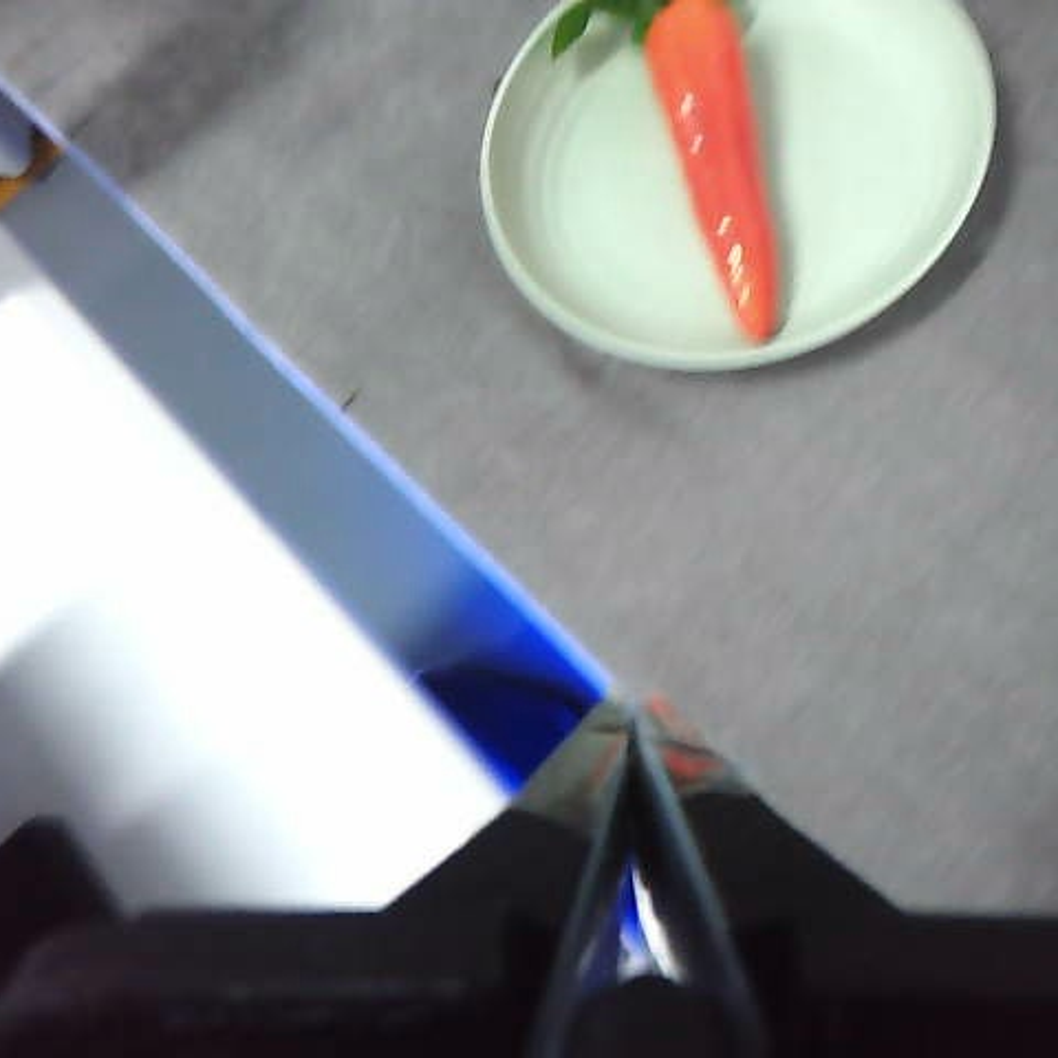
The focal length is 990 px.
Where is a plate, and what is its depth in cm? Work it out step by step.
Location: (858, 155)
Opposite edges: (479, 186), (981, 186)
Span in pixels = 981 - 479 = 502 px
True span ≈ 19.6 cm
Distance from the camera = focal length * true span / span in pixels = 990 * 19.6 / 502 = 38.7 cm
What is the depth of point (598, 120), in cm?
42.8
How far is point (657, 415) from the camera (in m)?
0.385
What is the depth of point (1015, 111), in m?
0.395
